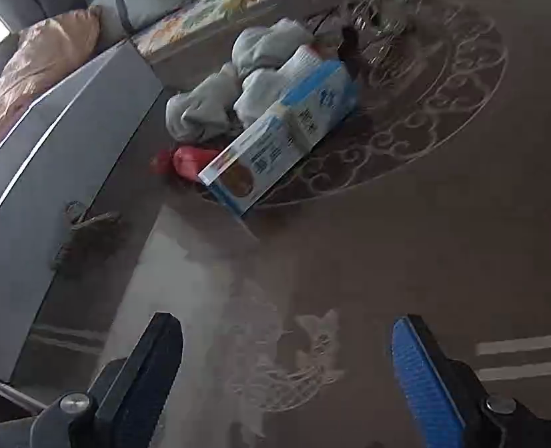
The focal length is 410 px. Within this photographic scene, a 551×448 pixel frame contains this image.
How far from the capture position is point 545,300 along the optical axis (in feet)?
0.557

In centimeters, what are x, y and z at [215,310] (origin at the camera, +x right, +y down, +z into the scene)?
(-4.1, 5.9, 27.6)

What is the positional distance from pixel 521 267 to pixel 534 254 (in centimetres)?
1.1

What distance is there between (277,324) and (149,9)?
5.091 feet

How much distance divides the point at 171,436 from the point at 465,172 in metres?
0.250

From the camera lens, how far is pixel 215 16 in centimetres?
103.8

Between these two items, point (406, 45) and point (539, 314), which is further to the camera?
point (406, 45)

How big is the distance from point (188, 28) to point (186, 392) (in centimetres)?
111.7

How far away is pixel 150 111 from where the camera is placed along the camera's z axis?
1.915 feet

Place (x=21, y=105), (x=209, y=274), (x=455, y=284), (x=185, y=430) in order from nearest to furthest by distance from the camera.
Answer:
(x=455, y=284) → (x=185, y=430) → (x=209, y=274) → (x=21, y=105)

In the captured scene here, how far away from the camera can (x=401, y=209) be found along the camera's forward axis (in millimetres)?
251

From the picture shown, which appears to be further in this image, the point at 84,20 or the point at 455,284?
the point at 84,20

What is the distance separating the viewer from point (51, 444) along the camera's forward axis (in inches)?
2.50

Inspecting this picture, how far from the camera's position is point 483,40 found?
0.315 metres

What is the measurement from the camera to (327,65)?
0.314 metres

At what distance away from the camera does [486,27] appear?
1.064ft

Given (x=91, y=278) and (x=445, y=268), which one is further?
(x=91, y=278)

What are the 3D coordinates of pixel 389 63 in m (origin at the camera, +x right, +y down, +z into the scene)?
(0.109, -0.153, 0.361)

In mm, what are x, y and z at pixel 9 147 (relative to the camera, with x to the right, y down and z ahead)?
(-506, -141, 651)

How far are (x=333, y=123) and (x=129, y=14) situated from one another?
1.492m

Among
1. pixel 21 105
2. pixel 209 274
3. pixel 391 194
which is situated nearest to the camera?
pixel 391 194

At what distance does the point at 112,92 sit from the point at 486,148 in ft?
1.581

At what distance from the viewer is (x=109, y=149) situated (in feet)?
1.688
